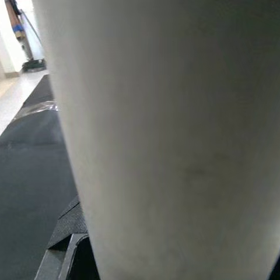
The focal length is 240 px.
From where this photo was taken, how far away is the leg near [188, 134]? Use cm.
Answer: 4.1 centimeters
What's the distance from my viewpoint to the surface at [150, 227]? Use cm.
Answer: 5.1 centimeters
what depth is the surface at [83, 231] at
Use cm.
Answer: 6.3 centimeters
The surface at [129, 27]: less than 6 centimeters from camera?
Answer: Yes
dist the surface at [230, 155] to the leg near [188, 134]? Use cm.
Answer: 0.9 centimeters
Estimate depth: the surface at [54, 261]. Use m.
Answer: 0.060 meters
